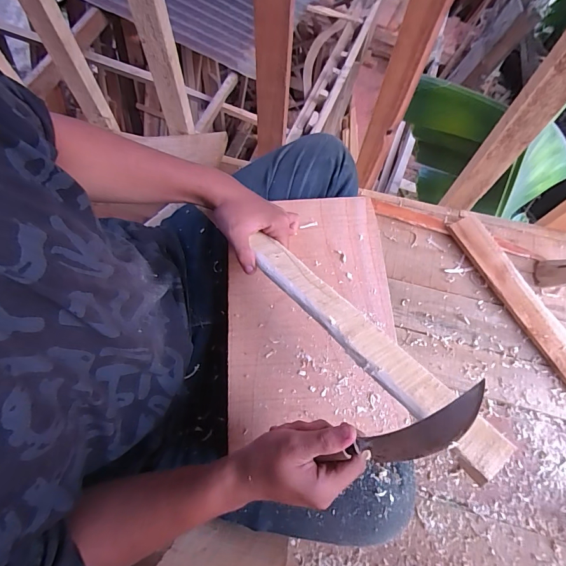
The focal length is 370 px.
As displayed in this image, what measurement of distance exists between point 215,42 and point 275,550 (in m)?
2.23

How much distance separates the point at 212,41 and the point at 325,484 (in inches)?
88.87

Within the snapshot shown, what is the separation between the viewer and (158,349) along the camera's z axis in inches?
15.95

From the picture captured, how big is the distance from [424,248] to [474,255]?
3.62 inches

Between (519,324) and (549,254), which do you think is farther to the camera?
(549,254)

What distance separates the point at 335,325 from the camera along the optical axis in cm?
34.4

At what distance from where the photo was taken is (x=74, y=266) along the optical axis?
0.28 meters

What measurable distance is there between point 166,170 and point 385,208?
496mm

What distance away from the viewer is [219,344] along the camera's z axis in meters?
0.50

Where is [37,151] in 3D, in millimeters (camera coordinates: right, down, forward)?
(-172, -92, 262)

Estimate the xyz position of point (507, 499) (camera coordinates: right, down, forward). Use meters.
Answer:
(0.357, 0.345, 0.593)

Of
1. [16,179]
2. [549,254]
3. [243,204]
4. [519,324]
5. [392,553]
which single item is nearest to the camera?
[16,179]

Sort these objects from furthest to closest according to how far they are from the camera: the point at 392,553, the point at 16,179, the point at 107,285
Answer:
1. the point at 392,553
2. the point at 107,285
3. the point at 16,179

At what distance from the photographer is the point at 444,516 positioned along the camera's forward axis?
0.58m

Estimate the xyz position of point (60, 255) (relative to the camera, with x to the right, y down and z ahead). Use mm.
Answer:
(-159, -20, 266)

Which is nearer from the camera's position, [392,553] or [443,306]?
[392,553]

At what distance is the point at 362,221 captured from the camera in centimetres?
50.7

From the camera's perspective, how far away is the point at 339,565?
55.8 centimetres

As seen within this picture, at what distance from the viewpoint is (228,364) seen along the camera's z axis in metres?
0.45

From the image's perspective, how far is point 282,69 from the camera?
0.60m

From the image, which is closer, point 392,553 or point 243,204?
point 243,204

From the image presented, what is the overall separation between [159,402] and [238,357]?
0.334 ft

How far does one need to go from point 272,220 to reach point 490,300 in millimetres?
504
